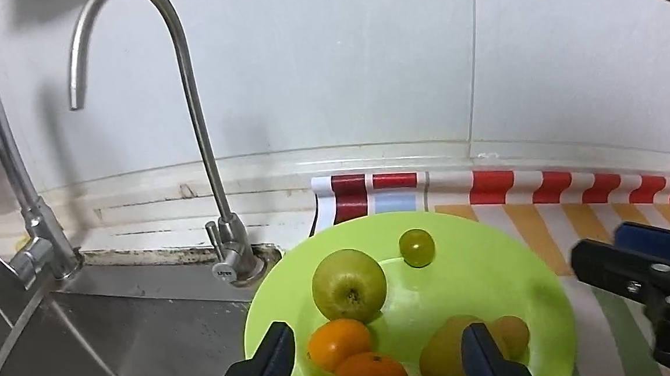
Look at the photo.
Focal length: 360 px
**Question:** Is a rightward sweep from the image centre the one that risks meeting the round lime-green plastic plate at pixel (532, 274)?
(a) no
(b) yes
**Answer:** (b)

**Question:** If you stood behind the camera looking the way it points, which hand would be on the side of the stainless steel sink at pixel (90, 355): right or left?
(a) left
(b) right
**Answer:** (a)

